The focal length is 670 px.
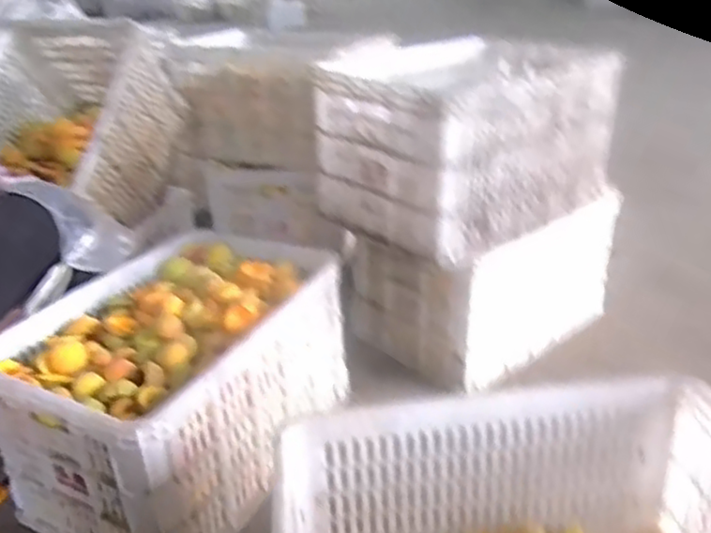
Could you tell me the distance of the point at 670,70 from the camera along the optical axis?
78.86 inches

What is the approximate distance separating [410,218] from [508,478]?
0.433 m

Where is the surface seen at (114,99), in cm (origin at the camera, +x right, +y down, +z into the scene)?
(-47.1, -32.6, 131.0)

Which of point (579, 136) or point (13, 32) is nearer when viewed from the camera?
point (579, 136)

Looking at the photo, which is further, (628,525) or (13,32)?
(13,32)

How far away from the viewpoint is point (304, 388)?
1048mm

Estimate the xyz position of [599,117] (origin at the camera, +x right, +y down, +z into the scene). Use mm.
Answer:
(425, -259, 1165)

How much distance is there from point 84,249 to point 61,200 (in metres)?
0.119

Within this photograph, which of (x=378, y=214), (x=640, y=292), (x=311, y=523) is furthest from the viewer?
(x=640, y=292)

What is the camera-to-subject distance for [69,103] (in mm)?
1681

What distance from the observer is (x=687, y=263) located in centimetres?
188.6

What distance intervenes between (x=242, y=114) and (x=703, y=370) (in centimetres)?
138.9

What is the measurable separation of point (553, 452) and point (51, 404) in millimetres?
649

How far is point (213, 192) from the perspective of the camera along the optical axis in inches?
64.91

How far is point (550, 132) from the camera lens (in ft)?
3.576

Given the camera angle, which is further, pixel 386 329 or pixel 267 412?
pixel 386 329

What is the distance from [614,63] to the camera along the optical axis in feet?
3.771

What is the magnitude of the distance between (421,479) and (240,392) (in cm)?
27.5

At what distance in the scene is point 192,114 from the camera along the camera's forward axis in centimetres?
162.4

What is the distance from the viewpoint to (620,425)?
0.812m

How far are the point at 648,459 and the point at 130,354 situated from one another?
2.309ft

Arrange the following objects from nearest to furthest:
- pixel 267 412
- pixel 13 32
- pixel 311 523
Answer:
pixel 311 523 < pixel 267 412 < pixel 13 32

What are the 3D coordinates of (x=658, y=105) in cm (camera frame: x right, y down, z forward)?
(93.9, -49.8, 207.3)
